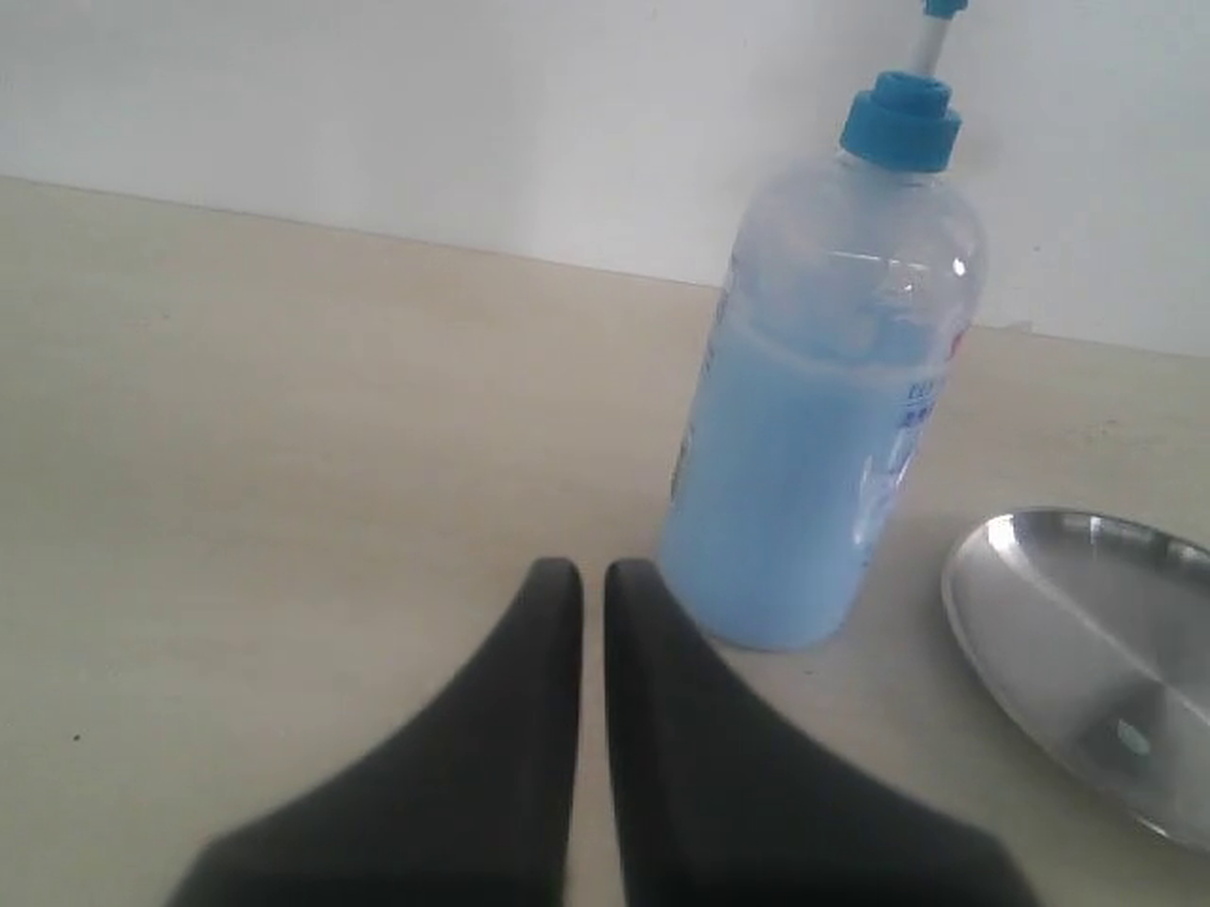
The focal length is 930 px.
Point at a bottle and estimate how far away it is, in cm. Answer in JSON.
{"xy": [855, 278], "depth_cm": 28.2}
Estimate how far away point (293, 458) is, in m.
0.434
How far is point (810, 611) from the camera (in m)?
0.361
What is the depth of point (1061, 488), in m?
0.515
